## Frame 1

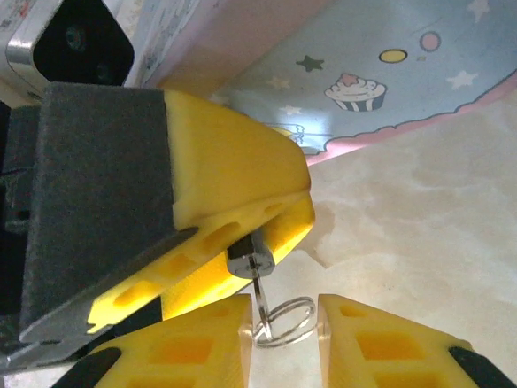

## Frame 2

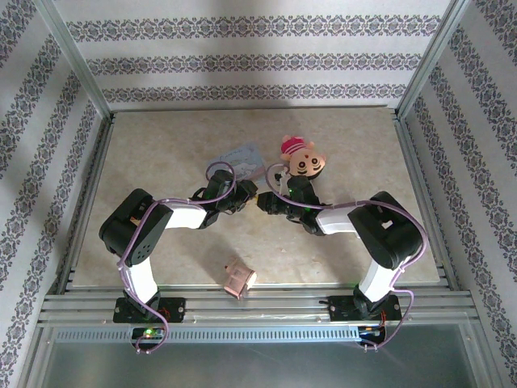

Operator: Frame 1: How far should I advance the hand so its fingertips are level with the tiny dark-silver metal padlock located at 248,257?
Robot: ~10 millimetres
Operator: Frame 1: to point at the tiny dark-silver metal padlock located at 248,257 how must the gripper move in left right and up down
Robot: left 10 millimetres and up 10 millimetres
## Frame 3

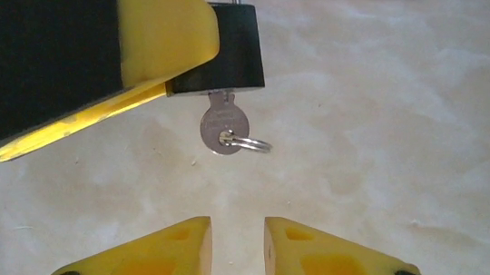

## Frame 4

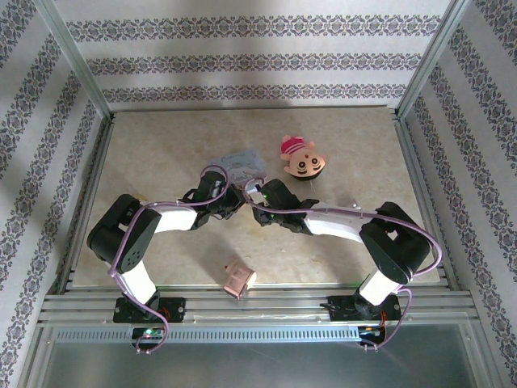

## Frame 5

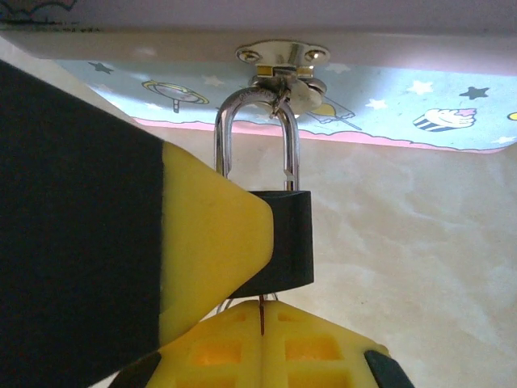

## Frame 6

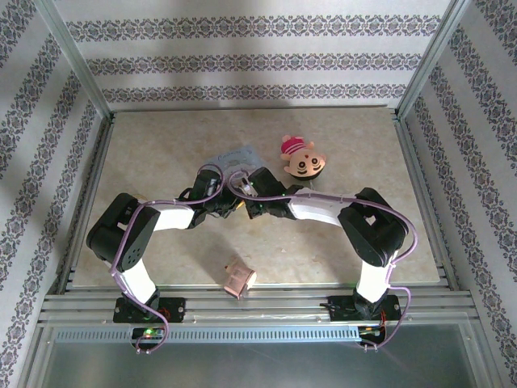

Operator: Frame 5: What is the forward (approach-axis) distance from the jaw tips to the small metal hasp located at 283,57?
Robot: ~15 millimetres
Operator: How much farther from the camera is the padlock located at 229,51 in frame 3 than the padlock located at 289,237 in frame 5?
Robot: 23 millimetres
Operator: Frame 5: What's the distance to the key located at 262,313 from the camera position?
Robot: ~81 millimetres
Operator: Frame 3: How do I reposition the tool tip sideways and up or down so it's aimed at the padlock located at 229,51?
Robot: left 3 millimetres and up 38 millimetres
